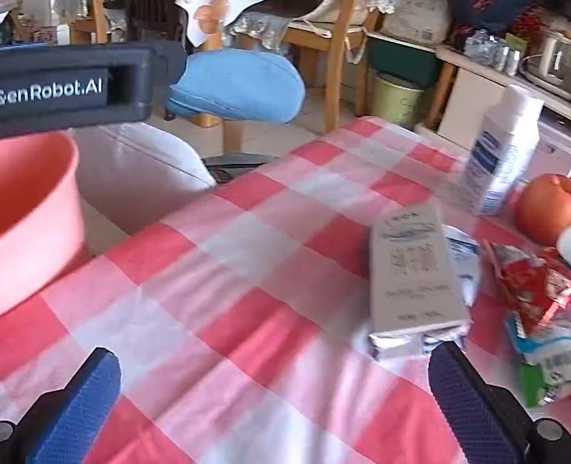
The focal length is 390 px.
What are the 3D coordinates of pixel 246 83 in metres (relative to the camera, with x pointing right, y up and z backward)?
(-0.072, 0.277, -0.678)

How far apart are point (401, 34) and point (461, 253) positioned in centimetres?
142.3

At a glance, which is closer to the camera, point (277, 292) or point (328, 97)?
point (277, 292)

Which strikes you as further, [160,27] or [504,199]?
[160,27]

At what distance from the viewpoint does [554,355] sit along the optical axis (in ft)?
0.670

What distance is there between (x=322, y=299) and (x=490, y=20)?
1427mm

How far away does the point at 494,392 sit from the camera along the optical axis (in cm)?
7.9

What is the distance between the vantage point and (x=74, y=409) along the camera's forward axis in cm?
7.6

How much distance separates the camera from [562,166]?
1091mm

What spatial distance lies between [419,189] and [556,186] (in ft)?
0.500

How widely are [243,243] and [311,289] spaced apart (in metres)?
0.065

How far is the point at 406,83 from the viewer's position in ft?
4.709

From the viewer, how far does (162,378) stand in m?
0.196

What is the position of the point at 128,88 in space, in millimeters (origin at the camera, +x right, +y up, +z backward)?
(-39, 36, -86)

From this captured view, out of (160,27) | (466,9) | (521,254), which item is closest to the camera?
(521,254)

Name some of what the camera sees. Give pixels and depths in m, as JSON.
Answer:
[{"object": "checked table", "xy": [279, 459], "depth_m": 0.169}, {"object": "bucket", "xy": [12, 233], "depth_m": 0.192}, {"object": "flat carton", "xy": [414, 270], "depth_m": 0.226}]

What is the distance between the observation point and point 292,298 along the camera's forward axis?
0.837ft

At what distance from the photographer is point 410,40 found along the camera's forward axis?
135.3 centimetres
